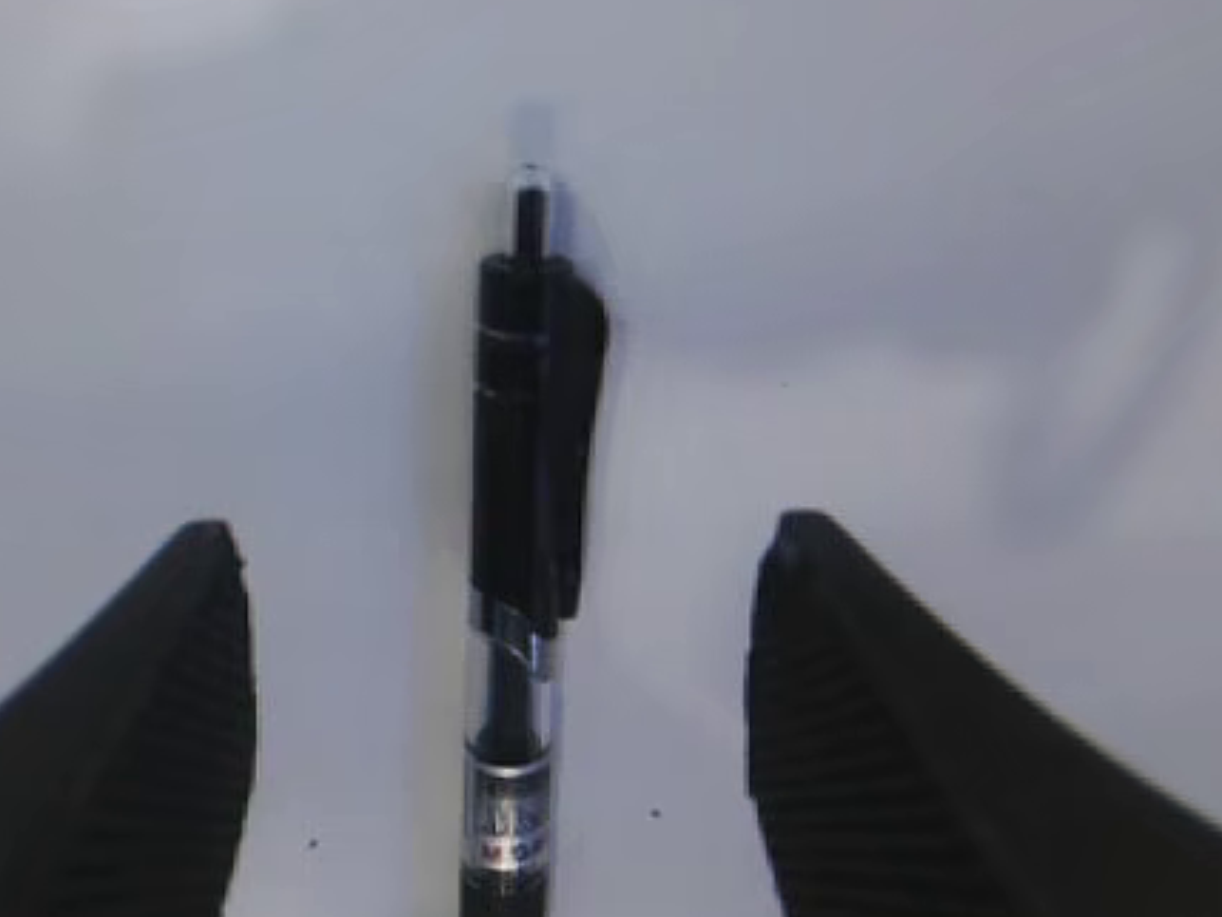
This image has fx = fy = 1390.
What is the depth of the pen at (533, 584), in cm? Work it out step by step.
Physical size ≈ 1.4 cm
Edge pixels: (470, 583), (578, 585)
Apparent size = √((578 - 470)² + (585 - 583)²) = 108 px
Depth = focal length · physical size / apparent size = 1390 · 1.4 / 108 = 18.0 cm
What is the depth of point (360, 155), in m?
0.167
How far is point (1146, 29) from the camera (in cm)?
17.2
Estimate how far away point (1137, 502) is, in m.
0.189
